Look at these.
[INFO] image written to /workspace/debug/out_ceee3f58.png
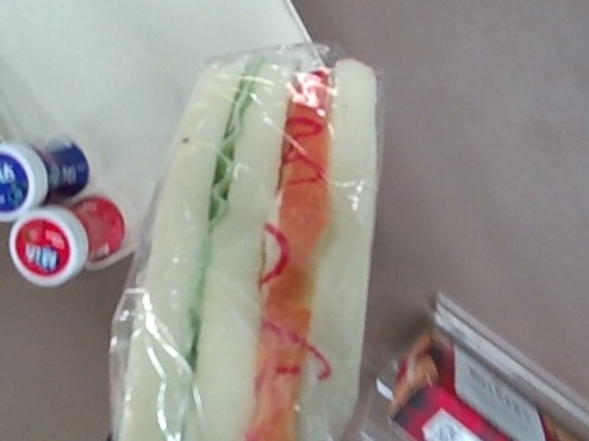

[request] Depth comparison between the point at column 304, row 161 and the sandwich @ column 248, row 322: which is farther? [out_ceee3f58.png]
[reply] point at column 304, row 161
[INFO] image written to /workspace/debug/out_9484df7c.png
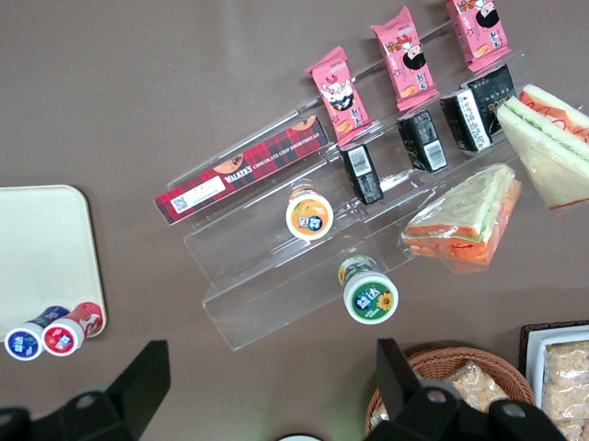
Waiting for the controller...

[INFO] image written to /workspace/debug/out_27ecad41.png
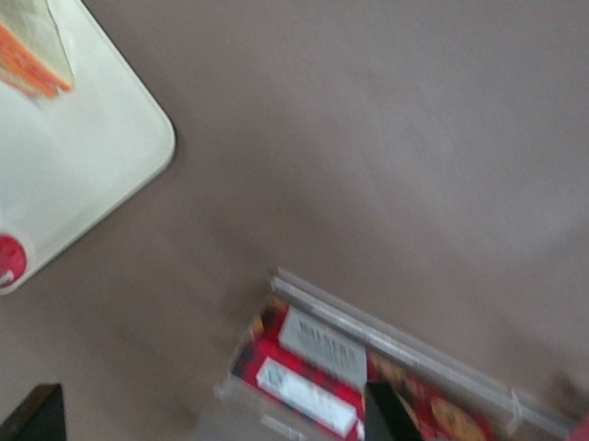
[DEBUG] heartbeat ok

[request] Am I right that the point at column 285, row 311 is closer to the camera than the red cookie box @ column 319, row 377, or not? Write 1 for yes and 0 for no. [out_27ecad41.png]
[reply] 0
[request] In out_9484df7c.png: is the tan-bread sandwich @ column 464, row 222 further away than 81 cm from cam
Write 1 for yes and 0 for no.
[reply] 0
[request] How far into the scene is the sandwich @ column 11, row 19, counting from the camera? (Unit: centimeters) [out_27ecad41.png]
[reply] 38.5
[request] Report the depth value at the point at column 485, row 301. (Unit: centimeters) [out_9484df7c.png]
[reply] 61.9
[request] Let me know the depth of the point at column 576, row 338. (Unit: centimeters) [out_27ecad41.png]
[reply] 45.7
